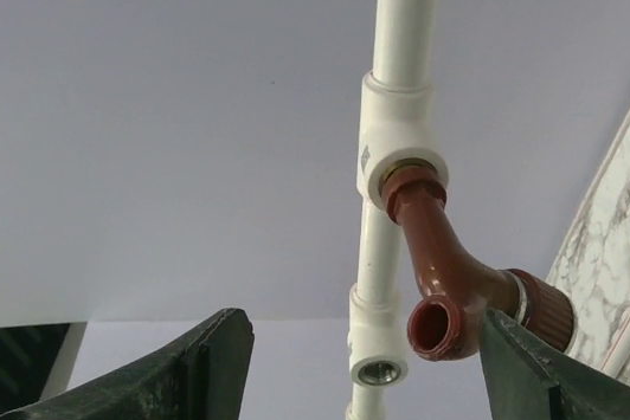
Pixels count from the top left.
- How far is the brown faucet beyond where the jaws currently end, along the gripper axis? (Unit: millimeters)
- 16 millimeters
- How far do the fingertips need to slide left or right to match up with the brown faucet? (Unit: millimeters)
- 31 millimeters to the right
